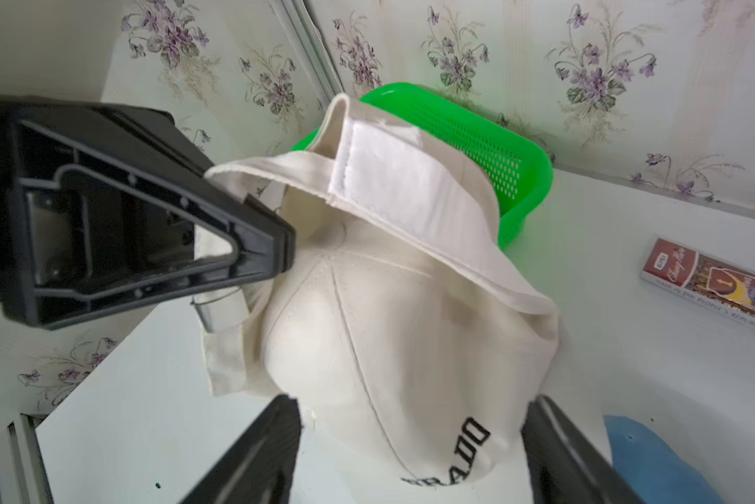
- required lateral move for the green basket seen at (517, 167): Right.
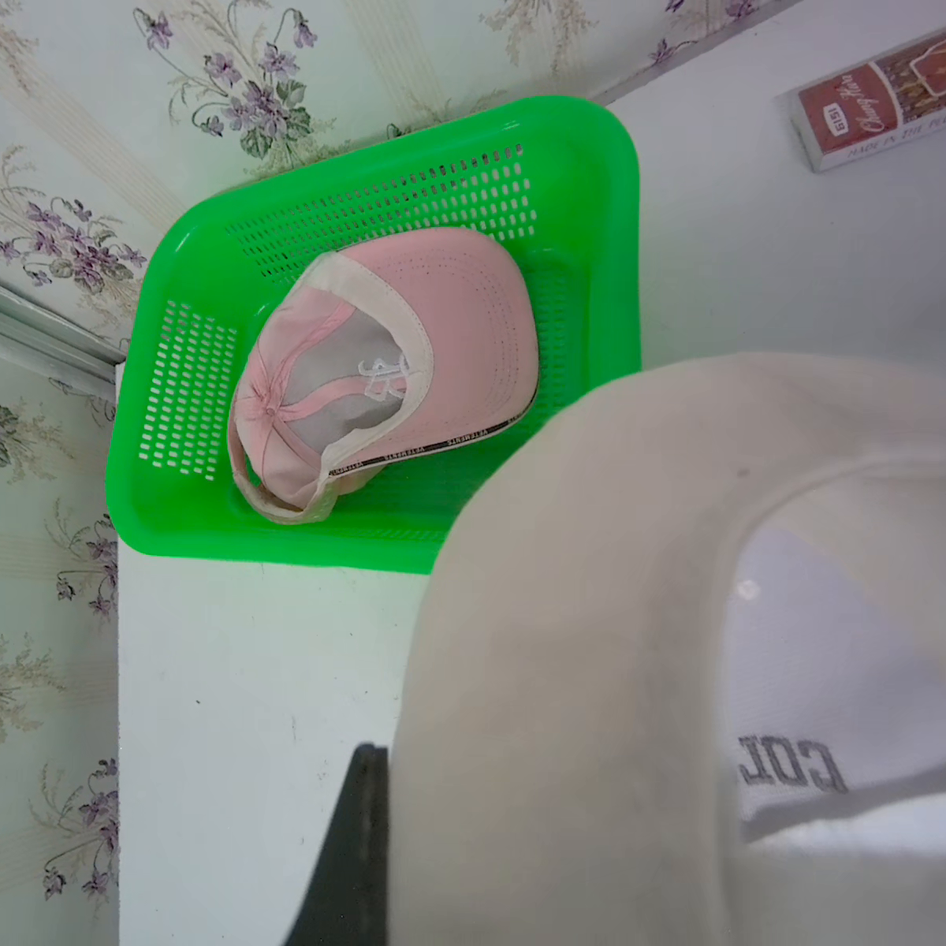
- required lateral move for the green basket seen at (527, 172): Right.
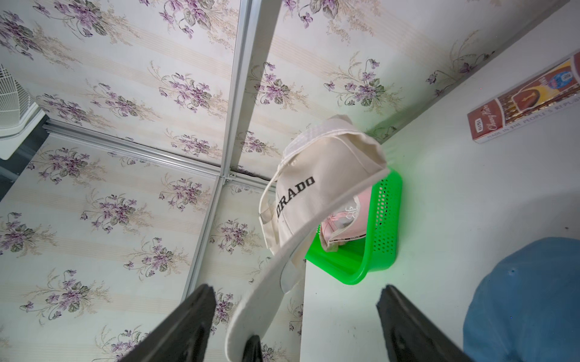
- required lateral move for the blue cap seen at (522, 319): Right.
